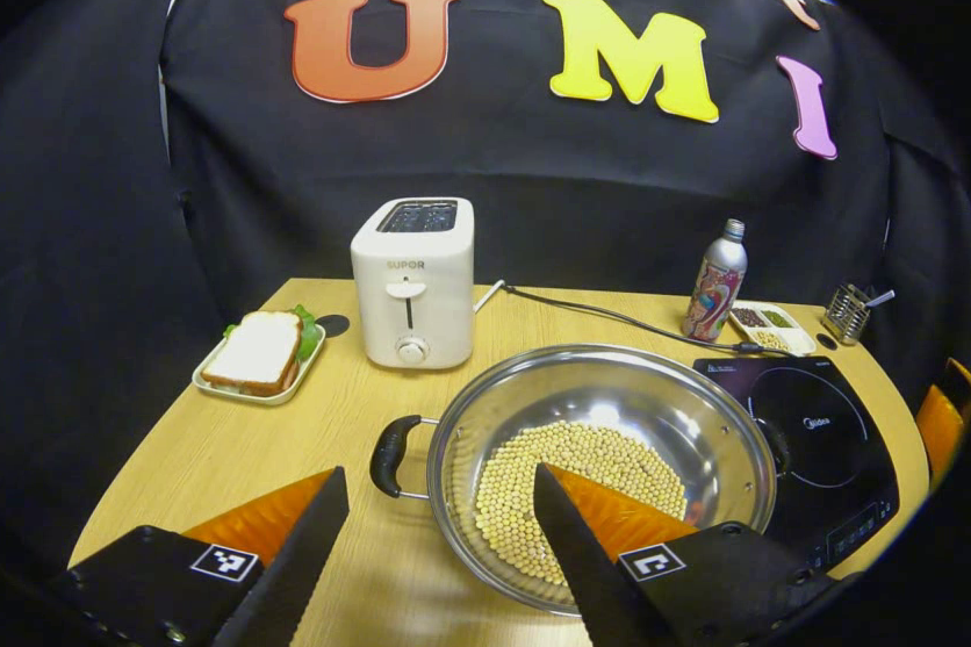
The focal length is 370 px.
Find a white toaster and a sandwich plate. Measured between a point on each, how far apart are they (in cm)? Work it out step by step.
White toaster: pixel (412, 241), depth: about 33.9 cm
Sandwich plate: pixel (222, 392), depth: about 32.8 cm
Offset in the image plane: about 26.3 cm
Depth offset = 33.9 - 32.8 = 1.1 cm
Total distance = sqrt(offset in the image plane^2 + depth offset^2) = sqrt(26.3^2 + 1.1^2) = 26.3 cm
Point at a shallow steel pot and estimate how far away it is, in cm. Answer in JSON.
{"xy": [624, 389], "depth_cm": 30.7}
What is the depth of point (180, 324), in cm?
56.5
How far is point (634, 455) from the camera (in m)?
0.274
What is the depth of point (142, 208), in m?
0.444
